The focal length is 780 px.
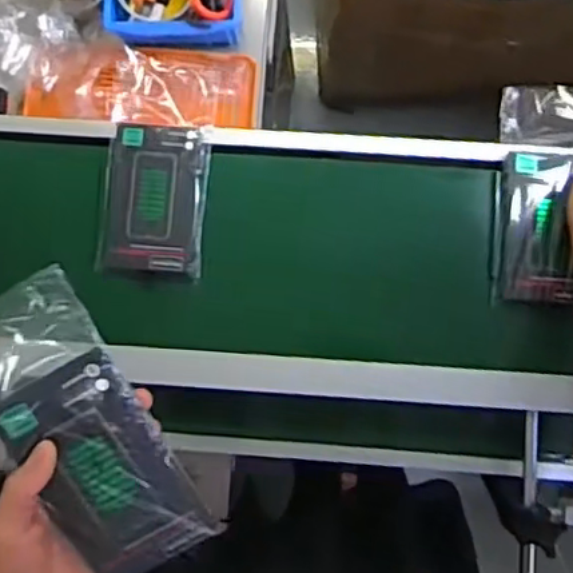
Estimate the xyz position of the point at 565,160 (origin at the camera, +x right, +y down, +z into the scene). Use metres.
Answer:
(0.246, -0.111, 0.687)

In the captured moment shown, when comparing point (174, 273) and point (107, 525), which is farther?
point (174, 273)

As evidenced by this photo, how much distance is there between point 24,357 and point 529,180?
45.4 cm

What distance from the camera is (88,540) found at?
475 millimetres

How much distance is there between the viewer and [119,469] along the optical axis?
1.518 ft

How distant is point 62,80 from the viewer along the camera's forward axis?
31.34 inches

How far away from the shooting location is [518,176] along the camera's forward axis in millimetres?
686

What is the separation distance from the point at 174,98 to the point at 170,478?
0.39 meters

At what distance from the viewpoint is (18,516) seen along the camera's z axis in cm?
43.9

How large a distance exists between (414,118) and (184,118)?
30.20 inches

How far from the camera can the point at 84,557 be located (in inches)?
18.71

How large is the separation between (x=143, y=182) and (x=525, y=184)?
13.39 inches

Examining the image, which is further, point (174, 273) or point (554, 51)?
point (554, 51)

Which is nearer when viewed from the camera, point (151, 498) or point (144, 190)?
point (151, 498)

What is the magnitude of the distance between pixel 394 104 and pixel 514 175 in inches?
29.96

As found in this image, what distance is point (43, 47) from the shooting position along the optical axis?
31.13 inches

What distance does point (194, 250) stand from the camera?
704 millimetres

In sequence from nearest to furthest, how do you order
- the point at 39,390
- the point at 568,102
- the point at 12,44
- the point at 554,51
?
the point at 39,390 → the point at 568,102 → the point at 12,44 → the point at 554,51

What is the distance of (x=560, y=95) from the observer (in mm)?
687

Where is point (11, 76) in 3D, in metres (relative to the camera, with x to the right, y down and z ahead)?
(-0.281, -0.214, 0.794)

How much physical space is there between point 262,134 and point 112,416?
35.7 centimetres

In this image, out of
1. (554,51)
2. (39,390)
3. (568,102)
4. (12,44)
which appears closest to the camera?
(39,390)

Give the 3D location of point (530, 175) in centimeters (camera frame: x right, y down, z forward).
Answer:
(21.6, -9.8, 68.7)
